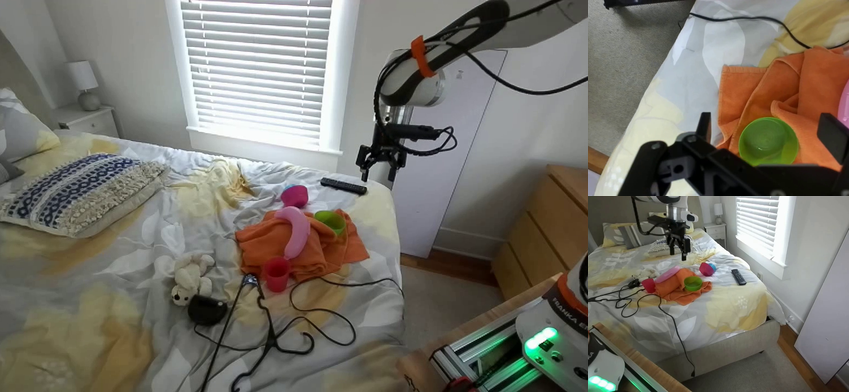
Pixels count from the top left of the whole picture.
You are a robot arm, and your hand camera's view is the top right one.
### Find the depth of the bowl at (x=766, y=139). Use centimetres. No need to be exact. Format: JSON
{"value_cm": 44}

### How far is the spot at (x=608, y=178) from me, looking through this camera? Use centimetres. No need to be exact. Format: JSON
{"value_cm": 45}

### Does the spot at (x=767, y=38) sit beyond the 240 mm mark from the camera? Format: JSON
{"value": true}

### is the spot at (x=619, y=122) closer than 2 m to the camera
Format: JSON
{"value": true}

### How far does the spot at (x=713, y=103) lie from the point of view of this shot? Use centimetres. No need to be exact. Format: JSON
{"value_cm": 43}

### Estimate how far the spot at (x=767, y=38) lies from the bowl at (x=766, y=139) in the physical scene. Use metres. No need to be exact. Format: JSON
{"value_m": 0.22}

